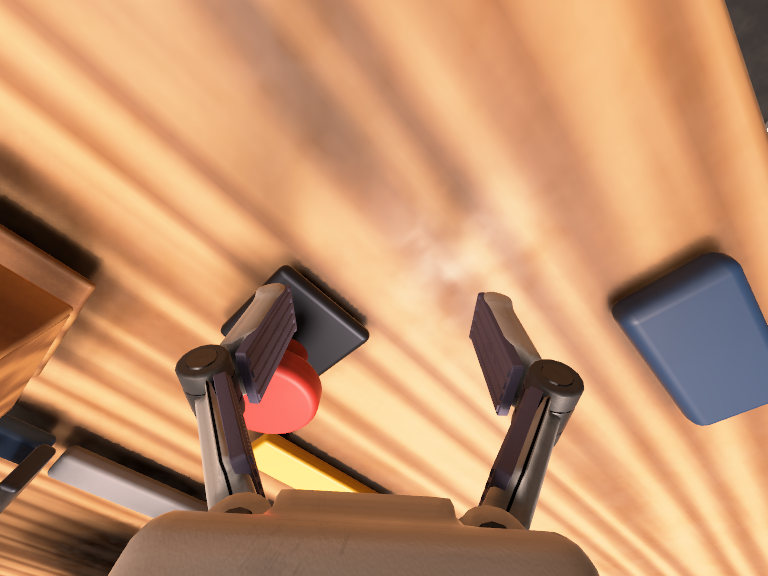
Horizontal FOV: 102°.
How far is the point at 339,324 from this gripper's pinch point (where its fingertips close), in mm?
59

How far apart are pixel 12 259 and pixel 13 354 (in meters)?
0.064

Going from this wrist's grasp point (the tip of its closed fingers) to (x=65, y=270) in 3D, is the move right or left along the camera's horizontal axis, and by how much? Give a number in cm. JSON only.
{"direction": "left", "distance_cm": 17.4}

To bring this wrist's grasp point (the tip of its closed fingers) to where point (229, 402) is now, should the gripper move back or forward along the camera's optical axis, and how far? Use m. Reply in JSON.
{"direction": "back", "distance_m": 0.053}

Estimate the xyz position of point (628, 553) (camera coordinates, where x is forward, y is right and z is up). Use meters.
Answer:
(0.363, 0.284, -0.308)

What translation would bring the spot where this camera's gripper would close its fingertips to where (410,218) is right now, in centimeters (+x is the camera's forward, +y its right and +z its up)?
(3.2, 1.5, 5.1)

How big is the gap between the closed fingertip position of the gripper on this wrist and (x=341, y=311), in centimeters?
5.8

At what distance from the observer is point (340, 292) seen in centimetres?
19.4

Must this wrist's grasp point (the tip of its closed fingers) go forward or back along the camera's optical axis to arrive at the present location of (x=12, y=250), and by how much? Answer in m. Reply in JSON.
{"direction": "forward", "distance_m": 0.030}

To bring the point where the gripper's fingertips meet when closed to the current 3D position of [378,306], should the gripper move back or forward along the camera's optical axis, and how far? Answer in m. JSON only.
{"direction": "forward", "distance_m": 0.063}

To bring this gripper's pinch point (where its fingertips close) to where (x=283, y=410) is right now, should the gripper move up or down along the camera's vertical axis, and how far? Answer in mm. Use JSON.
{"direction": "down", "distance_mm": 47}

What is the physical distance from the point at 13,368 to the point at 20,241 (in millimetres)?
65

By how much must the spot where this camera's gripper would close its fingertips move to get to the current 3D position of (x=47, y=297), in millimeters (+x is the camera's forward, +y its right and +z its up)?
(18, -165, 9)

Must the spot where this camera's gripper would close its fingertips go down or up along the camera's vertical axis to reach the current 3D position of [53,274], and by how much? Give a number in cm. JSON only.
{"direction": "up", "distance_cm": 2.1}

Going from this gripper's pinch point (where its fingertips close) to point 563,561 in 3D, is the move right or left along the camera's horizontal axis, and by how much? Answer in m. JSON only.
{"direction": "right", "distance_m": 0.026}

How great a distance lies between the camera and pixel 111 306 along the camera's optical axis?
20.7 cm

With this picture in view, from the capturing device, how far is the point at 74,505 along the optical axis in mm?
357

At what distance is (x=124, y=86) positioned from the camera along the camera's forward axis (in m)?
0.142

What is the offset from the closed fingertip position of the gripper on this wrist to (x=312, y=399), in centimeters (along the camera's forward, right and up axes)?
(1.4, -3.4, -4.0)

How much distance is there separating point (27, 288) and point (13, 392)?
0.264 feet
